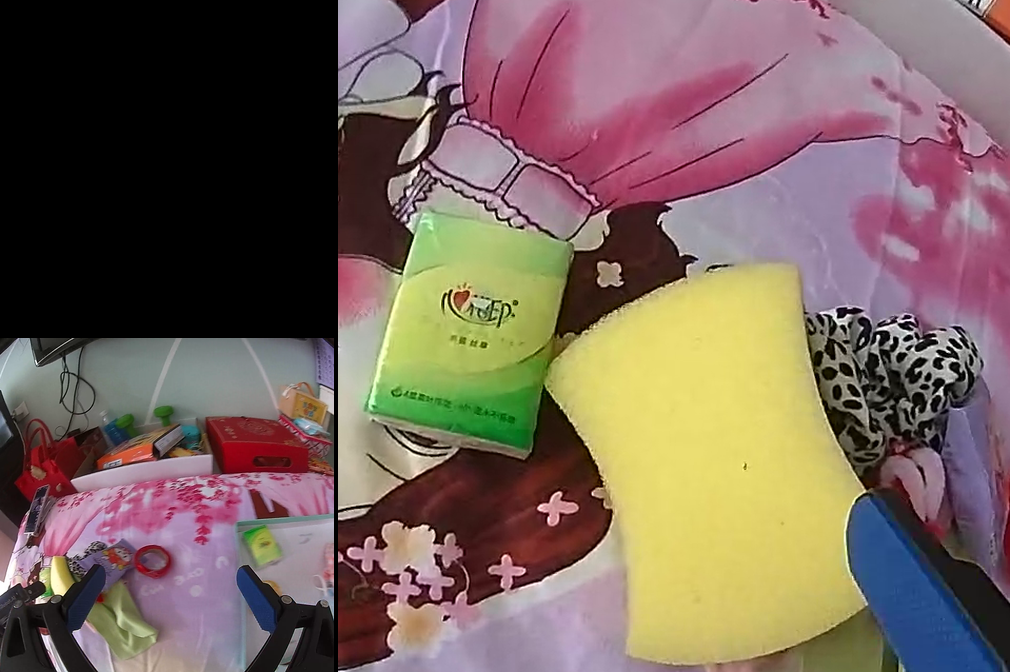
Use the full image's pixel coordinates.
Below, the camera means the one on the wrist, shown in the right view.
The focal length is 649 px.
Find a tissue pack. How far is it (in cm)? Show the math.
Location: (473, 344)
Opposite edges: (444, 439), (502, 221)
Size in pixels = √((502 − 444)² + (439 − 221)²) = 226 px
Physical size ≈ 6.6 cm
Depth = focal length × physical size ÷ size in pixels = 649 × 6.6 ÷ 226 = 19.0 cm
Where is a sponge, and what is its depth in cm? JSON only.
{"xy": [710, 459], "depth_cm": 15.5}
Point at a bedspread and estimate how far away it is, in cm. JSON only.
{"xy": [688, 93], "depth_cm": 25.6}
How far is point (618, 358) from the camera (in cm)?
17.1
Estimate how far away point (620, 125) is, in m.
0.24
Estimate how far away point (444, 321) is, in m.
0.18
